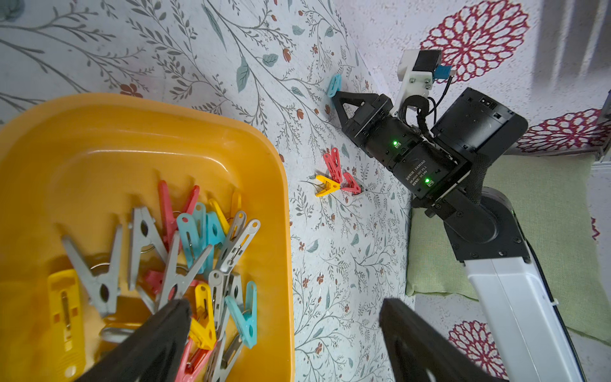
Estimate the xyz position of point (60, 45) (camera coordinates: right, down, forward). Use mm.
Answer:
(-154, -91, 142)

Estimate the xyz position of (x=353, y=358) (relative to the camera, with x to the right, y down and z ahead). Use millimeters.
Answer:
(118, 294, 395)

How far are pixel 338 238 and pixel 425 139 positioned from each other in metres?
0.194

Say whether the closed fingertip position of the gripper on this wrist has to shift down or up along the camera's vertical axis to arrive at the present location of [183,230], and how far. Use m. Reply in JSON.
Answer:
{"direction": "up", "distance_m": 0.020}

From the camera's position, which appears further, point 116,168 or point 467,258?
point 467,258

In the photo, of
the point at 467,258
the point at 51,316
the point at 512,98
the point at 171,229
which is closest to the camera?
the point at 51,316

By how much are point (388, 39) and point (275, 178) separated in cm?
45.3

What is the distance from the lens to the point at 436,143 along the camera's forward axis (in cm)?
24.5

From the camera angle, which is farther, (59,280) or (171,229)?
(171,229)

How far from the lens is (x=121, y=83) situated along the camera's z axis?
0.164 meters

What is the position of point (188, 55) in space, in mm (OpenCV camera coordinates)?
(-95, -118, 201)

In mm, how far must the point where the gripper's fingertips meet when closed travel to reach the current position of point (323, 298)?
270

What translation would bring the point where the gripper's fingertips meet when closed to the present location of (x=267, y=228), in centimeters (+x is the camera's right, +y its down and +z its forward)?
(-2.1, -1.6, 10.6)

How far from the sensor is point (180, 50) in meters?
0.196

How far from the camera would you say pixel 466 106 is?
22.1 cm

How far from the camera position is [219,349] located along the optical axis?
0.196m

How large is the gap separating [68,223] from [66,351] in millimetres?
70

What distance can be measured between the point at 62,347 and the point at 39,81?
6.00 inches

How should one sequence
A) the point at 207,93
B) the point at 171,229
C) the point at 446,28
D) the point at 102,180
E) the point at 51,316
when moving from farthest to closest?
the point at 446,28 > the point at 207,93 > the point at 171,229 > the point at 102,180 > the point at 51,316

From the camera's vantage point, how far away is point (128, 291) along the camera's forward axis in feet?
0.511

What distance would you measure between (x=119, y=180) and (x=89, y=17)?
0.112 metres

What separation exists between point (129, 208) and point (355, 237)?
36.1cm

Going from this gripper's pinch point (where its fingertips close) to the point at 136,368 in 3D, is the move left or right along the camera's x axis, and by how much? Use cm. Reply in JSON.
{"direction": "left", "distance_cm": 4.5}

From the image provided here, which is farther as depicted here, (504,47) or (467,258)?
(504,47)

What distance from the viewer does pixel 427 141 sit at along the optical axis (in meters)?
0.262

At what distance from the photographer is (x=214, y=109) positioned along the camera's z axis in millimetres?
216

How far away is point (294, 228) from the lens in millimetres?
293
